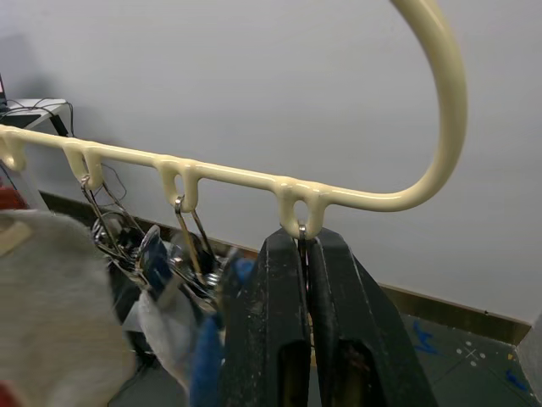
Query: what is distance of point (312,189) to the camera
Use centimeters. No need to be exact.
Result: 9 cm.
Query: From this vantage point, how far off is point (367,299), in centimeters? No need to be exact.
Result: 7 cm.
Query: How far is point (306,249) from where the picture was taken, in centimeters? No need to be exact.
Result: 9 cm.
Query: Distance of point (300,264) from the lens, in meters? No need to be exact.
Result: 0.08 m.
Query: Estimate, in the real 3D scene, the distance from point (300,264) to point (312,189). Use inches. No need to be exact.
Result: 1 in.
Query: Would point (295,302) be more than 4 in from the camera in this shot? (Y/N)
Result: N.
